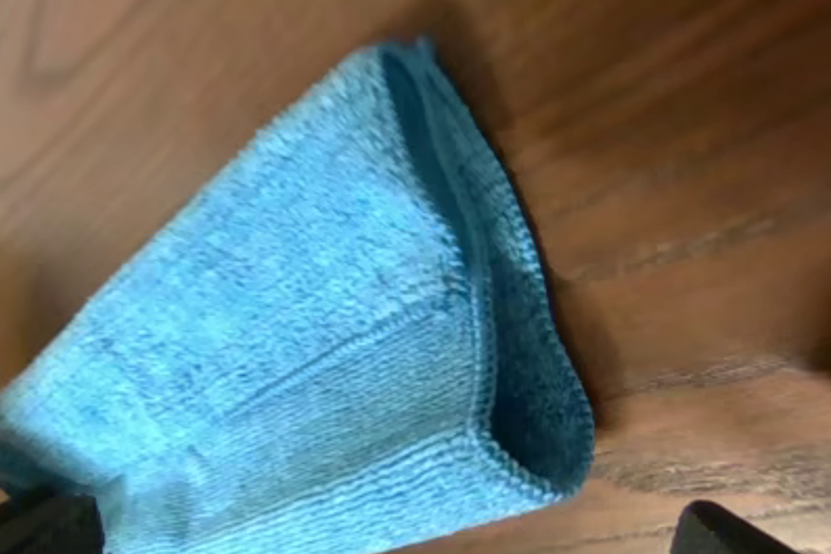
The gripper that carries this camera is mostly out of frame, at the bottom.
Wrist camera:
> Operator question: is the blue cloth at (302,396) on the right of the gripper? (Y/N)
N.
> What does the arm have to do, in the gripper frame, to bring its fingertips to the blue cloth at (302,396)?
Left by 2.3 cm, down by 3.2 cm and forward by 9.1 cm.
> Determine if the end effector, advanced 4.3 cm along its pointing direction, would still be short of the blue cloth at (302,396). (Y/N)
Y.
